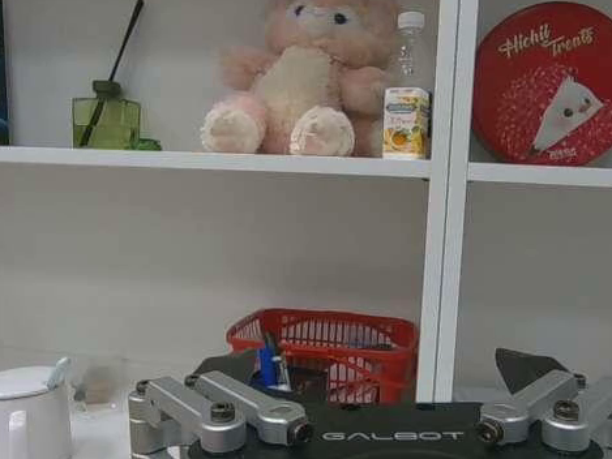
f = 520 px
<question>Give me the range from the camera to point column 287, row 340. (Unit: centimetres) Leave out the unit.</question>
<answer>81.0</answer>
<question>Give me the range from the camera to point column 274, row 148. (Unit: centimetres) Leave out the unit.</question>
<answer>66.0</answer>
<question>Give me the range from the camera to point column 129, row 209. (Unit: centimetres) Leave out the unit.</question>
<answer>87.4</answer>
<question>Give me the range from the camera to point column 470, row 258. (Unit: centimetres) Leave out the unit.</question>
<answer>74.8</answer>
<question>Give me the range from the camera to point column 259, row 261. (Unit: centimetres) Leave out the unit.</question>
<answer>82.8</answer>
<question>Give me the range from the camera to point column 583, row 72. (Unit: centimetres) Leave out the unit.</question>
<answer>62.4</answer>
